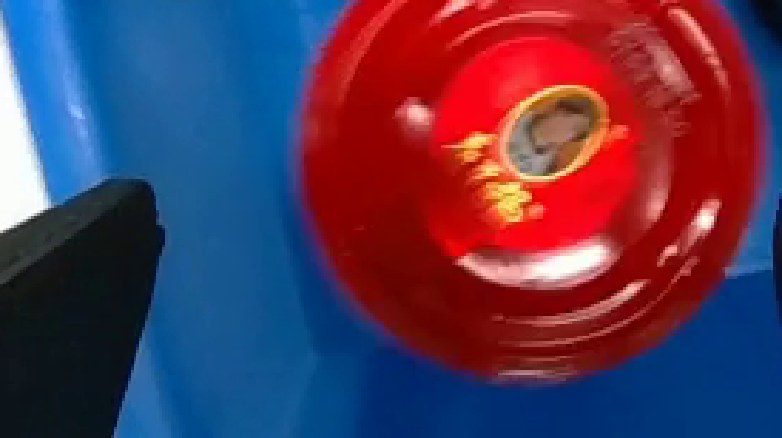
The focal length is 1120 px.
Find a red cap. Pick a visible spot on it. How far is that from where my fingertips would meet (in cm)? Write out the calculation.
Where the fingertips would meet: at (458, 210), depth ≈ 14.9 cm
Red cap: at (530, 152), depth ≈ 14.8 cm
Ahead = object depth - fingertip depth = 14.8 - 14.9 = -0.1 cm
Right of the fingertips ≈ 0.9 cm
Down from the fingertips ≈ -0.8 cm
Straight-line distance = sqrt(ahead^2 + right^2 + down^2) = sqrt((-0.1)^2 + 0.9^2 + (-0.8)^2) = 1.2 cm
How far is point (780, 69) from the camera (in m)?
0.29
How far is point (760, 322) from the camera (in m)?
0.27
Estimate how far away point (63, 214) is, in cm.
13.1
